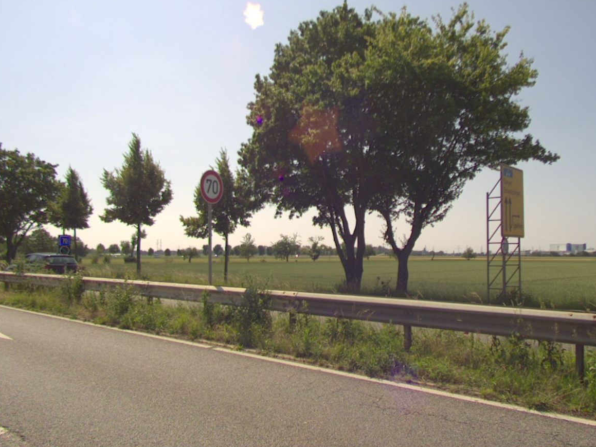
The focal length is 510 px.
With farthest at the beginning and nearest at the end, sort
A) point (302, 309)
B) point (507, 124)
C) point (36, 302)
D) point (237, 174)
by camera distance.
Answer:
point (237, 174)
point (507, 124)
point (36, 302)
point (302, 309)

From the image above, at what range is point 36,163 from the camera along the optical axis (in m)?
51.9

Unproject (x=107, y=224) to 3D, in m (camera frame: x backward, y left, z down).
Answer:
(-38.79, 14.37, 0.08)

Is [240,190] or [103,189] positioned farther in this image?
[103,189]

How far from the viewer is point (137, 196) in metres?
37.8

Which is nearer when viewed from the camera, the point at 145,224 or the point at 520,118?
the point at 520,118

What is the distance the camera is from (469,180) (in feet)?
76.3

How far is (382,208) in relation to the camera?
70.4 feet

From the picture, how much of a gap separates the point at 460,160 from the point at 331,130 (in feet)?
17.1

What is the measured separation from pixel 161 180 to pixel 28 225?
20.4 meters

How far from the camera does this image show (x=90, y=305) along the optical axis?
10.7 meters

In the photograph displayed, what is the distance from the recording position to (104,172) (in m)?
38.9

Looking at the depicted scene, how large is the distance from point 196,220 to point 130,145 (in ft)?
35.1

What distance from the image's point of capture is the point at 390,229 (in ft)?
71.2

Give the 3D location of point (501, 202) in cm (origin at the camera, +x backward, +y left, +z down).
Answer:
(-1602, -636, -64)

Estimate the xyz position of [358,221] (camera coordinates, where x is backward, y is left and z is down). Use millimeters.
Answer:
(-24980, -2968, -67)

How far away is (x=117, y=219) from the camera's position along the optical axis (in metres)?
37.9

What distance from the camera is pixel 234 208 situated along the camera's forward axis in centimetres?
3343

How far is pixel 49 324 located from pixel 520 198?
14593 millimetres

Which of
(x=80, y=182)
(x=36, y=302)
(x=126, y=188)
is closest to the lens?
(x=36, y=302)

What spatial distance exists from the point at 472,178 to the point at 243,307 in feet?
57.8

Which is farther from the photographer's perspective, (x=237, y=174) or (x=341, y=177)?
(x=237, y=174)

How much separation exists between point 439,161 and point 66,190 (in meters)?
37.5
